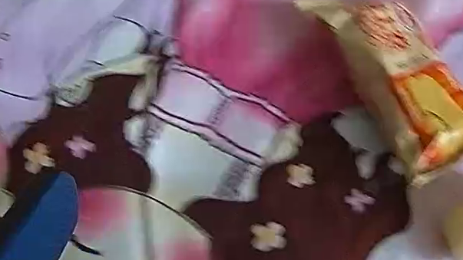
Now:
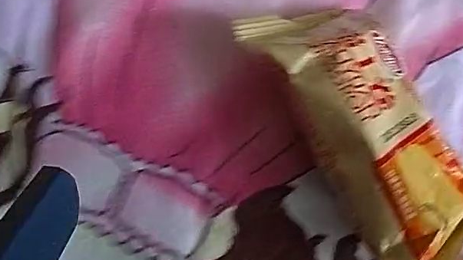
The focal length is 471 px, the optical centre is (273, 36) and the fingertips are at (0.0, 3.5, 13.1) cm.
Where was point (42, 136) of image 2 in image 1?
[168, 73]
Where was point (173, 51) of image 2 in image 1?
[258, 22]
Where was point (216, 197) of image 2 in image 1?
[286, 117]
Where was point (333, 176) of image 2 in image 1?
[372, 108]
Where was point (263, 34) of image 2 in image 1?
[316, 6]
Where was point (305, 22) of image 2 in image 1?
[350, 2]
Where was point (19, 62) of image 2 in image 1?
[153, 29]
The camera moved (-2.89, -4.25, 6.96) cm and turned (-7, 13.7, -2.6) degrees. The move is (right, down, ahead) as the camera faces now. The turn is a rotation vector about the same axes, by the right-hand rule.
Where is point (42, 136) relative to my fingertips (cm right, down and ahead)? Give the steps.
Same point in image 1: (168, 73)
Lens distortion: large, but it has little effect on this depth
Corrected for the turn = (168, 73) rotated by (7, -13.7, 2.6) degrees = (40, 8)
Shift in y = 8 − 136 = -128 px
Pixels from centre = 8 − 36 = -28 px
Depth = (focal length × move down − pixels from centre × move ahead) ÷ shift = (471 × (-4.25) − (-28) × 6.96) ÷ (-128) = (-2001.75 − (-194.88)) ÷ (-128) = -1806.87 ÷ (-128) = 14.1 cm
Right of the camera ≈ -7.7 cm
Down from the camera ≈ 3.3 cm
From the fingertips = (right, down, depth) − fingertips = (-7.7, 3.3, 14.1) − (0.0, 3.5, 13.1) = (-7.7, -0.2, 1.0) cm
Between the fingers? no
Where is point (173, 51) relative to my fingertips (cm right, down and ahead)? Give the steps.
Same point in image 1: (258, 22)
Lens distortion: small
Corrected for the turn = (258, 22) rotated by (7, -13.7, 2.6) degrees = (143, -41)
Shift in y = -41 − 51 = -92 px
Pixels from centre = -41 − 36 = -77 px
Depth = (focal length × move down − pixels from centre × move ahead) ÷ shift = (471 × (-4.25) − (-77) × 6.96) ÷ (-92) = (-2001.75 − (-535.92)) ÷ (-92) = -1465.83 ÷ (-92) = 15.9 cm
Right of the camera = (x − centre x) × depth ÷ focal length = (173 − 273) × 15.9 ÷ 471 = -3.4 cm
Down from the camera = (y − centre y) × depth ÷ focal length = (51 − 36) × 15.9 ÷ 471 = 0.5 cm
From the fingertips = (right, down, depth) − fingertips = (-3.4, 0.5, 15.9) − (0.0, 3.5, 13.1) = (-3.4, -3.0, 2.8) cm
Between the fingers? no
